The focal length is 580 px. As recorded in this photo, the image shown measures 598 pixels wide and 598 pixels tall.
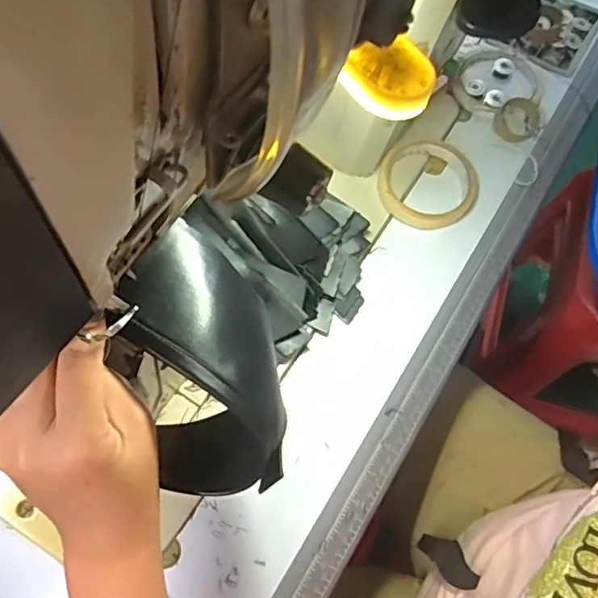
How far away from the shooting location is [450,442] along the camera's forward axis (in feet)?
1.920

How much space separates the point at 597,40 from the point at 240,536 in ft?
1.988

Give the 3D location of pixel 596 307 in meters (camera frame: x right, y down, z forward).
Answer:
(0.388, 0.011, 0.757)

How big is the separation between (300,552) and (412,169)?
0.350m

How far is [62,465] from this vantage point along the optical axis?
24.3 centimetres

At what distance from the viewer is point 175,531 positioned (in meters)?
0.424

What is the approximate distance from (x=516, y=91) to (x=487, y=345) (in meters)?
0.511

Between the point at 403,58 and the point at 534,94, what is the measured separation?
16.42 inches

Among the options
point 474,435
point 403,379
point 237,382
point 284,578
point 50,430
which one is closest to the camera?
point 50,430

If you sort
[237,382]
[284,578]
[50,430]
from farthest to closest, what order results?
[284,578] > [237,382] > [50,430]

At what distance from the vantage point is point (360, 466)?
1.461 feet

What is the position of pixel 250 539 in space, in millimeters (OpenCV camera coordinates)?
(-36, 177, 423)

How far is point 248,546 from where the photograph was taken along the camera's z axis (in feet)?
1.371

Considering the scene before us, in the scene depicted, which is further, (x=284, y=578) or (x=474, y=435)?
(x=474, y=435)

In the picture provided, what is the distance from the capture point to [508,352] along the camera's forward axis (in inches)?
38.71

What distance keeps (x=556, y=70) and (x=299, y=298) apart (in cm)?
38.0

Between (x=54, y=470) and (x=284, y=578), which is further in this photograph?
(x=284, y=578)

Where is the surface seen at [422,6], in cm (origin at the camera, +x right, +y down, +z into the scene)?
(7.5, -17.7, 35.0)

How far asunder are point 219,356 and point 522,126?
0.428 metres

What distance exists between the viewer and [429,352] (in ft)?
1.584

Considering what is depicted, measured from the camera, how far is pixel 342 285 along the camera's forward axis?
1.598 feet

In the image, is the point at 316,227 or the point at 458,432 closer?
the point at 316,227

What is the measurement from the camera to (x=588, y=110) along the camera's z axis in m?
0.609
